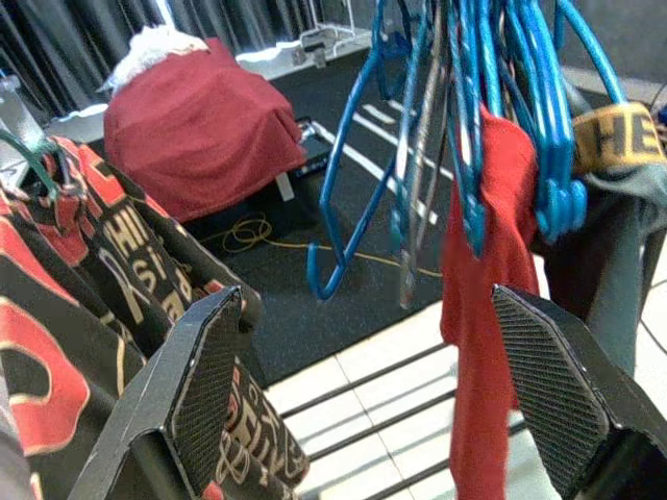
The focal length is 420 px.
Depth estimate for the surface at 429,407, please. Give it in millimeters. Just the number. 866
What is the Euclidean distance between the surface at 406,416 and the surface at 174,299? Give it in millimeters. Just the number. 569
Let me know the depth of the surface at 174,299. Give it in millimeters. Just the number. 500
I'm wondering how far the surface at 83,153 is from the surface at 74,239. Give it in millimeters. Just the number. 107
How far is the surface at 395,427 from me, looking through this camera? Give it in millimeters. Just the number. 852
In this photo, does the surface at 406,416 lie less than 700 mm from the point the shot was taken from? No
